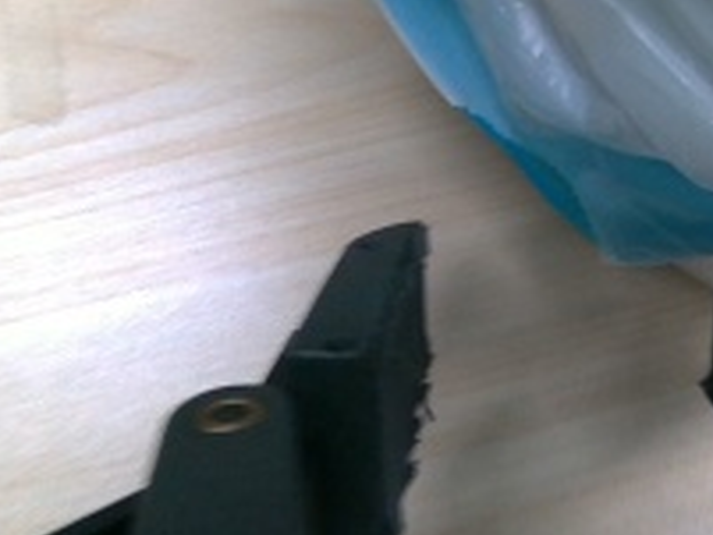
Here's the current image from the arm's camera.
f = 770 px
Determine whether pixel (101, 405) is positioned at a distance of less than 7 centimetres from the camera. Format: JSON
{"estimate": false}
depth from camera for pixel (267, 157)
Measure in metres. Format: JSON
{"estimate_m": 0.151}
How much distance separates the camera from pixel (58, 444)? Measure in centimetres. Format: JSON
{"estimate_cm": 12.7}
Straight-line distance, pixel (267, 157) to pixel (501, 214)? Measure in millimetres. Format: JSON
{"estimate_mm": 45}
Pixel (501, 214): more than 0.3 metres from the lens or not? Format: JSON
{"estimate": false}
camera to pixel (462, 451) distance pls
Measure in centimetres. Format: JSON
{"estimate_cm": 12.3}
